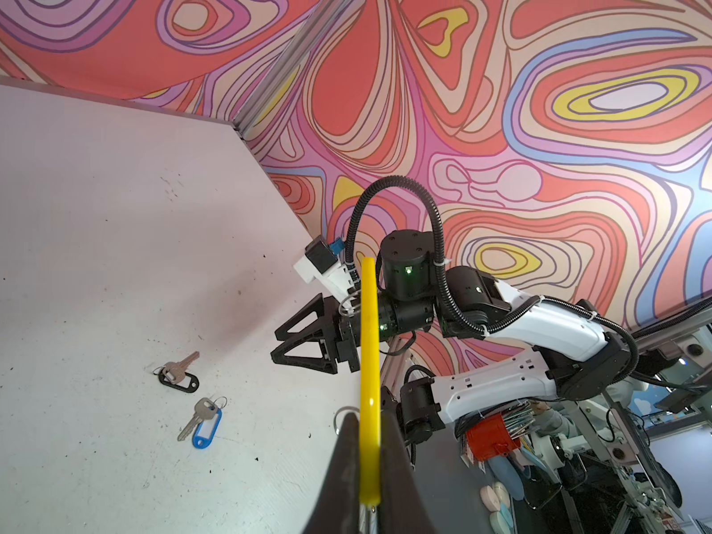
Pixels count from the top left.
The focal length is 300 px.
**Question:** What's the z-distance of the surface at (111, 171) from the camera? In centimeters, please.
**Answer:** 47.0

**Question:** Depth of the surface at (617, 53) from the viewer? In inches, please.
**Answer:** 22.0

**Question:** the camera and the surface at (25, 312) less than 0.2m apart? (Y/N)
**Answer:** N

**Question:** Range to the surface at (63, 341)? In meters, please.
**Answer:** 0.325

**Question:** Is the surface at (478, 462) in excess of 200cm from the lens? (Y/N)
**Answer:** N

